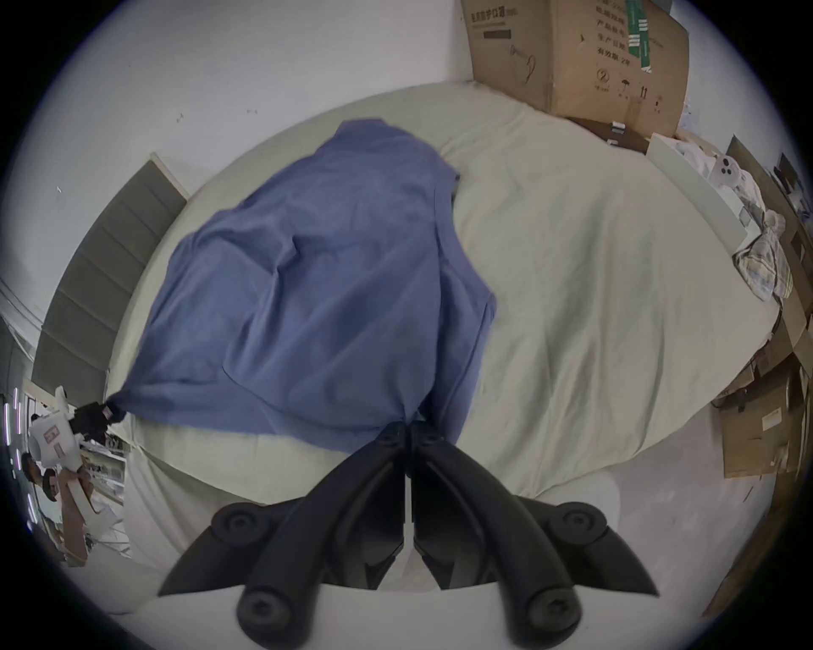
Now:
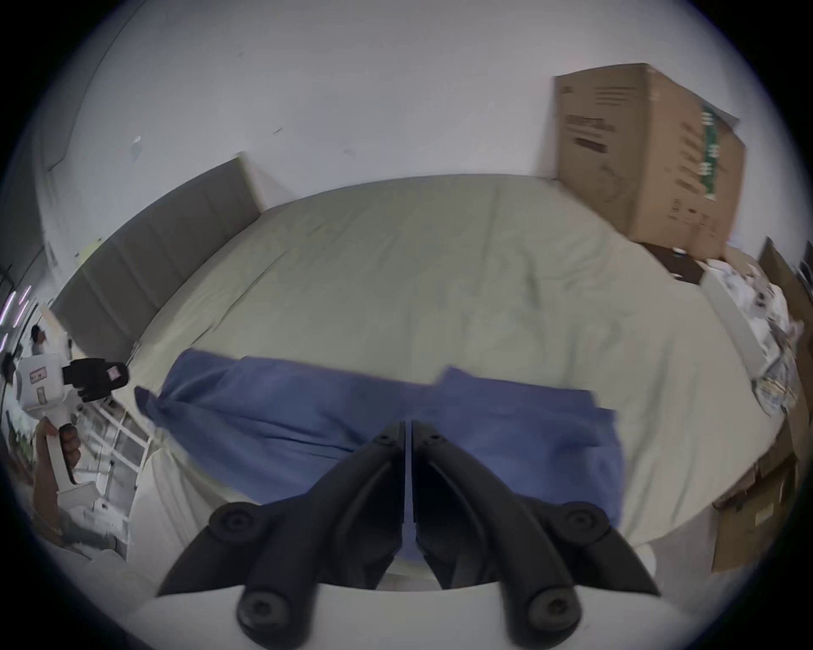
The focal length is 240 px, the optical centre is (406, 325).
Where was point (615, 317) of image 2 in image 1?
[521, 181]
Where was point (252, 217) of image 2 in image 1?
[177, 209]
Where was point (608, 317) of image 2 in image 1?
[510, 181]
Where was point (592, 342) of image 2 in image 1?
[483, 209]
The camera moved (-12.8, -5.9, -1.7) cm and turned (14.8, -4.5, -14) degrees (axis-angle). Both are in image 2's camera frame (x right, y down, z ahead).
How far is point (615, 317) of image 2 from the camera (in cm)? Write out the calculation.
Match in image 1: (521, 181)
Lens distortion: too large to triangulate
Depth by eye ≈ 27.5 cm
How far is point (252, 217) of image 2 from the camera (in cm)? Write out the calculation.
Match in image 1: (177, 209)
Lens distortion: too large to triangulate
Depth by eye ≈ 100.4 cm
